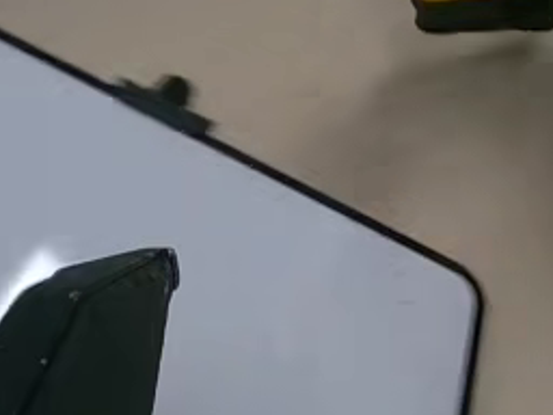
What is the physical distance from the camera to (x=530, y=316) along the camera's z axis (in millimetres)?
301

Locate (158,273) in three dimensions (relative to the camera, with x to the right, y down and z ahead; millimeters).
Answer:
(-13, 8, 102)

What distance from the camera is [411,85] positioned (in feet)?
1.420

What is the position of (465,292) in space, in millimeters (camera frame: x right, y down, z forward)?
(70, 32, 309)

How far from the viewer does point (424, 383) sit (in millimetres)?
277

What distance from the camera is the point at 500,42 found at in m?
0.434

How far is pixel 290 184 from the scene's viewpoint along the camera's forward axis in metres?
0.318

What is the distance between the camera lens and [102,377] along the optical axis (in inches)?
3.21

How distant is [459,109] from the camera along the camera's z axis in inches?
15.97

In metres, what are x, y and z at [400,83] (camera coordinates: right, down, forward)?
(0.064, -0.064, 0.438)

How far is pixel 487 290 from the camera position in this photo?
316 millimetres

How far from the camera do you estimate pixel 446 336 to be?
293 mm
